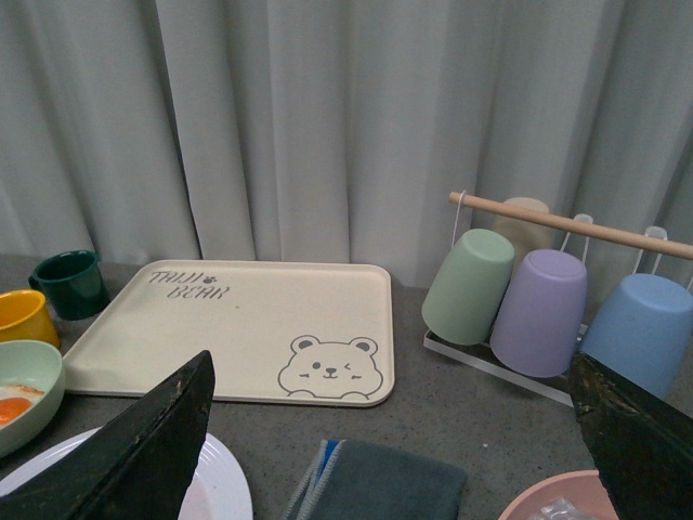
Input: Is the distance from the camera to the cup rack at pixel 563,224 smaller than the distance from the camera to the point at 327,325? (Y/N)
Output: Y
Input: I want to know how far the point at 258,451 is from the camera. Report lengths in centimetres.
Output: It's about 39.5 centimetres away.
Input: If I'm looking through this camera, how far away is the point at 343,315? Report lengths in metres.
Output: 0.570 metres.
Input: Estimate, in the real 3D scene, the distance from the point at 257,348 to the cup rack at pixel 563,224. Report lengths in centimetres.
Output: Best guess: 36.9 centimetres.
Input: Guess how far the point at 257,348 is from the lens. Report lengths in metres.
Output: About 0.516 metres from the camera.
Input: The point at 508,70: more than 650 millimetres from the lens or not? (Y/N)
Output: N
